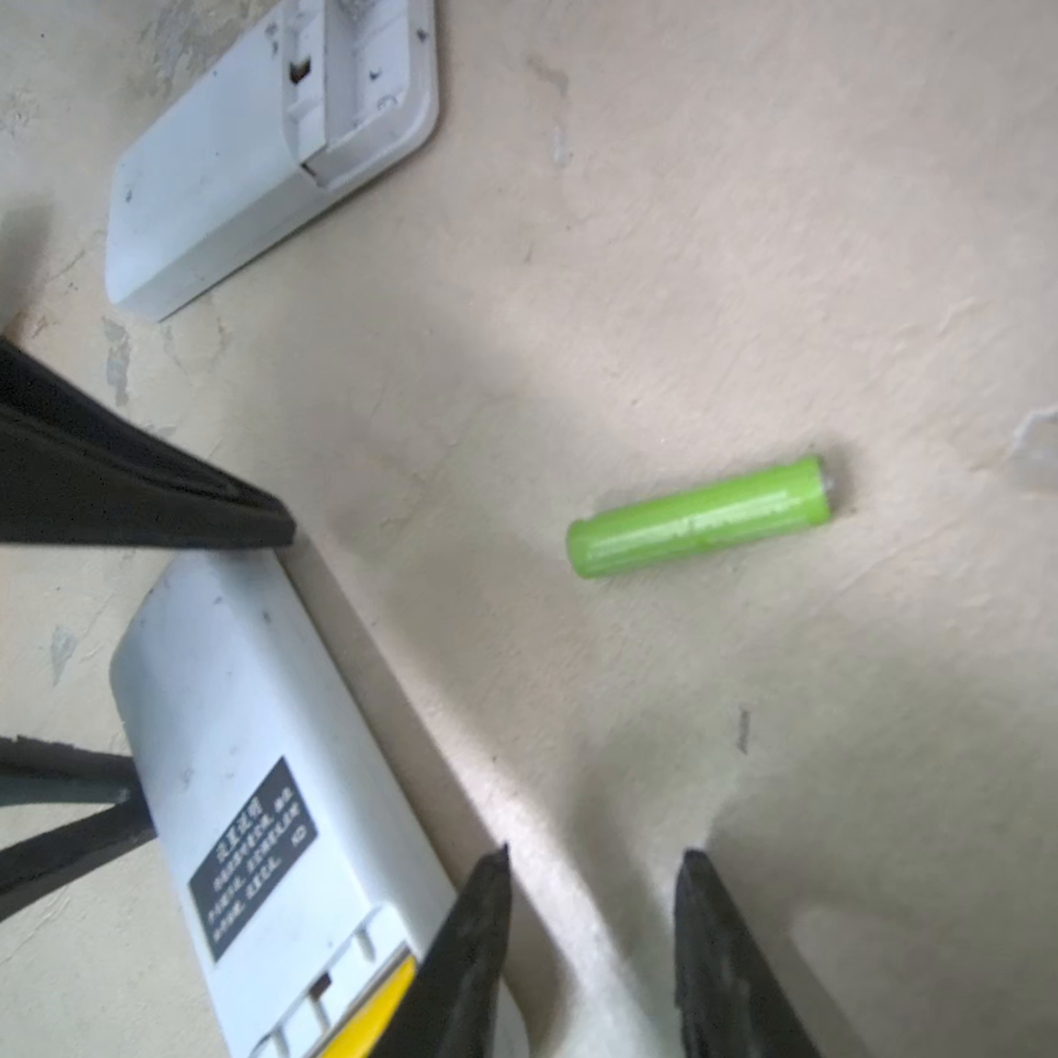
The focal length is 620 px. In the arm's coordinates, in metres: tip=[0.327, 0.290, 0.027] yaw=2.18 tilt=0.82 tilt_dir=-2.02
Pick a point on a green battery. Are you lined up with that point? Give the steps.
Green battery: pixel (699, 516)
Spot straight below the gripper: (618, 879)
Gap right in the image: about 0.021 m
Gap up in the image: about 0.054 m
Image right, in the arm's axes = (cos(yaw), sin(yaw)) = (cos(2.18), sin(2.18)) = (-0.572, 0.820)
Image up, in the arm's axes = (-sin(yaw), cos(yaw)) = (-0.820, -0.572)
Move = gap right * image right + gap up * image up = 0.021 * (-0.572, 0.820) + 0.054 * (-0.820, -0.572) = (-0.056, -0.014) m
Goal = tip + move = (0.327, 0.290) + (-0.056, -0.014) = (0.271, 0.276) m
Distance to move = sqrt((-0.056)^2 + (-0.014)^2) = 0.058 m
Lined up (within 0.02 m)? 0.058 >= 0.02, so no
